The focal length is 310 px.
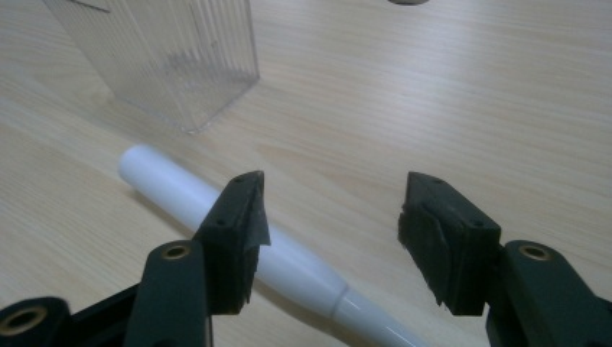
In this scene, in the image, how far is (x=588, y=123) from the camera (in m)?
0.206

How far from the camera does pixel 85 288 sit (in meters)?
0.159

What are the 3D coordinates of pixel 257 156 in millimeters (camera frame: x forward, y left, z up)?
(207, 31, 11)

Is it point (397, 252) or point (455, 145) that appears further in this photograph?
point (455, 145)

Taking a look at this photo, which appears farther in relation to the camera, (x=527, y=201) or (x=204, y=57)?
(x=204, y=57)

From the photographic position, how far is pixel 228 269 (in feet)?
0.225

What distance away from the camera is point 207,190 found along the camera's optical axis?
6.68 inches

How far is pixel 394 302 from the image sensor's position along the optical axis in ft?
0.477

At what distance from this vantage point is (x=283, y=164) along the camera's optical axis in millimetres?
202

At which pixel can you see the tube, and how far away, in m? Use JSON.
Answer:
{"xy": [173, 187], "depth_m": 0.171}

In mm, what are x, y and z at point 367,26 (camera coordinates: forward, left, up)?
(302, -60, 142)

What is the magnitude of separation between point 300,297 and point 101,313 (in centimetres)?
8.7

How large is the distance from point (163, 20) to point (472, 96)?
211 mm

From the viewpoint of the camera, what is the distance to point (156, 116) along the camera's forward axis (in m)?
0.238

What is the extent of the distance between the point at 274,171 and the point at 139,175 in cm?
7.8

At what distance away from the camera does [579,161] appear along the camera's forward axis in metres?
0.188

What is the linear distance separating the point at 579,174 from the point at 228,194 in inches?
8.11

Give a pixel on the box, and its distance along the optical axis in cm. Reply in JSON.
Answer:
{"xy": [166, 57], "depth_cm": 17.9}

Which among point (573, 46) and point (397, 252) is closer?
point (397, 252)
